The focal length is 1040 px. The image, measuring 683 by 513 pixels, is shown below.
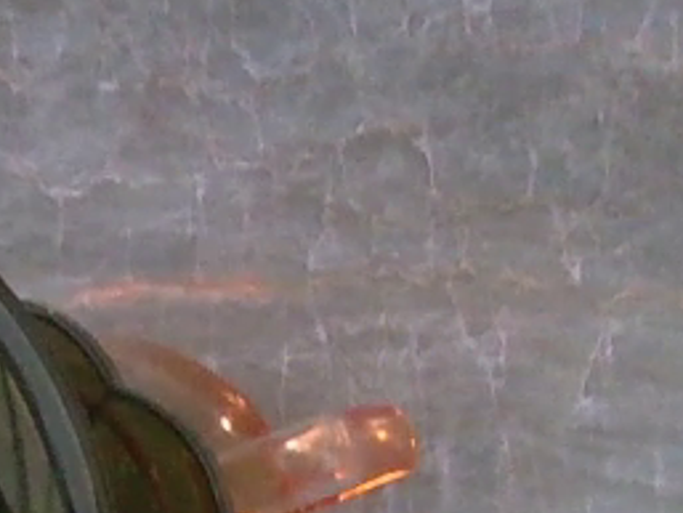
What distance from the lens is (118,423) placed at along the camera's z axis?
170 mm

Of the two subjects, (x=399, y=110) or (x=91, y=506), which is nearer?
(x=91, y=506)

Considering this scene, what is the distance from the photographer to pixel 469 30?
279mm

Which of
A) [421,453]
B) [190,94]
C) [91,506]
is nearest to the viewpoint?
[91,506]

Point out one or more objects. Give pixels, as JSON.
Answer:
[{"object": "see-through orange cup", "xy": [314, 461]}]

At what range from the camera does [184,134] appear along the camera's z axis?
0.915 feet

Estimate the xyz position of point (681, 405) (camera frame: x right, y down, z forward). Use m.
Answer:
(0.078, 0.035, 0.255)

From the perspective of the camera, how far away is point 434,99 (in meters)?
0.276

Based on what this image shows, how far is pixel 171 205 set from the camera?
0.901 ft

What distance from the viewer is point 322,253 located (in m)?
0.269

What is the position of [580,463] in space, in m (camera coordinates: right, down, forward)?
(0.056, 0.049, 0.253)

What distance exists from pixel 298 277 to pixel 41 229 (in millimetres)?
72

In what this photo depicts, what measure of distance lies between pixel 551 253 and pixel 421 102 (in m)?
0.050

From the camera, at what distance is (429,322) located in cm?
26.3

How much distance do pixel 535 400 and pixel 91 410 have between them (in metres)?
0.124

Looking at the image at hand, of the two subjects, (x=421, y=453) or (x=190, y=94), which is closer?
(x=421, y=453)

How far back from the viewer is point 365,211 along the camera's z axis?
271 millimetres

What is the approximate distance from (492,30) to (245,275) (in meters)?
0.087
